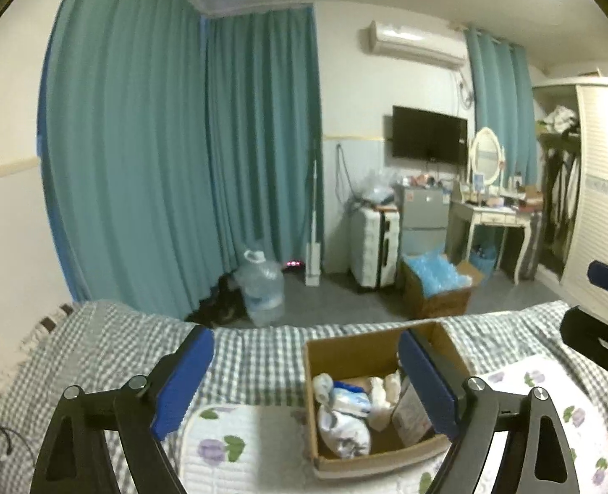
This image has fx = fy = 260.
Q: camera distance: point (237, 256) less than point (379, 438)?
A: No
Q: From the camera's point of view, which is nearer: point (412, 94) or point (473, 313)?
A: Point (473, 313)
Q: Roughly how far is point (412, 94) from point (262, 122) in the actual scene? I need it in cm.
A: 128cm
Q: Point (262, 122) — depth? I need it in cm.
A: 194cm
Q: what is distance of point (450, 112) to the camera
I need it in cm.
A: 180cm
